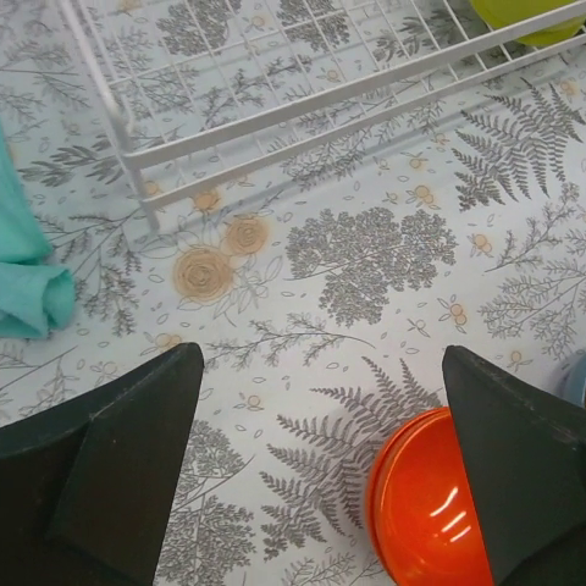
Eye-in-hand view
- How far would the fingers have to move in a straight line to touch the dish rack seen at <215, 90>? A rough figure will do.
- About 0.28 m from the dish rack seen at <215, 90>.
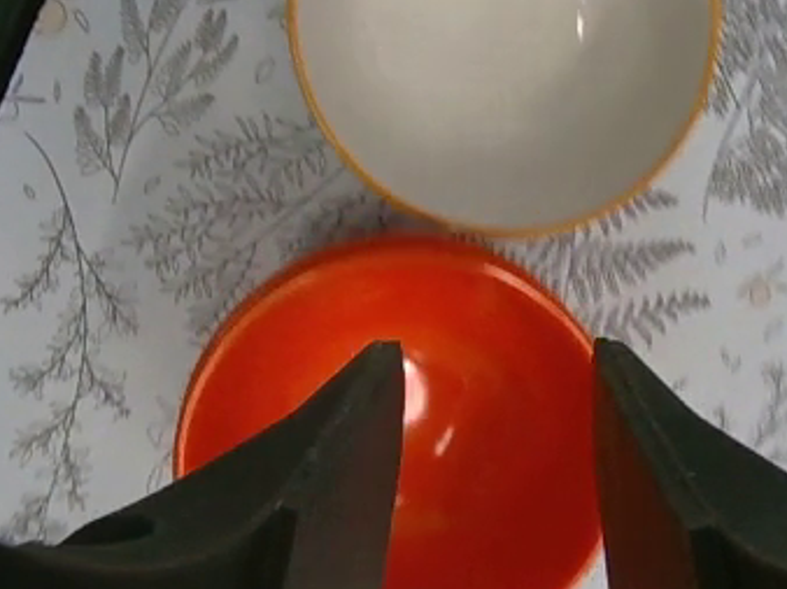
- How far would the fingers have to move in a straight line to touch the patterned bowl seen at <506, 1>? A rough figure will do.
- About 0.16 m from the patterned bowl seen at <506, 1>.
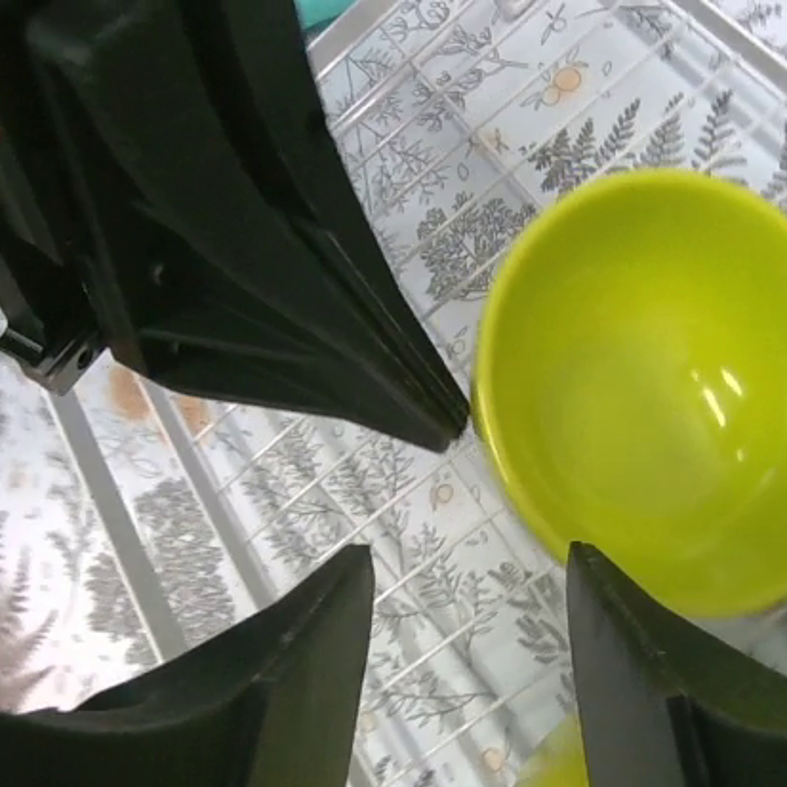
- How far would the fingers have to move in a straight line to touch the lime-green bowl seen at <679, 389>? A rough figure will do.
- About 0.10 m from the lime-green bowl seen at <679, 389>.
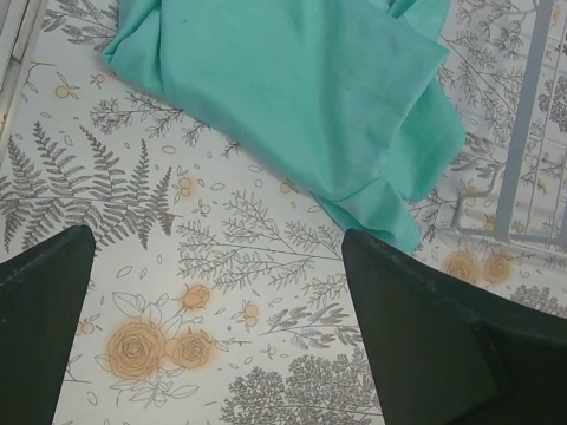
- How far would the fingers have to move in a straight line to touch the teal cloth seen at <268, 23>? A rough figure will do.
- About 0.23 m from the teal cloth seen at <268, 23>.
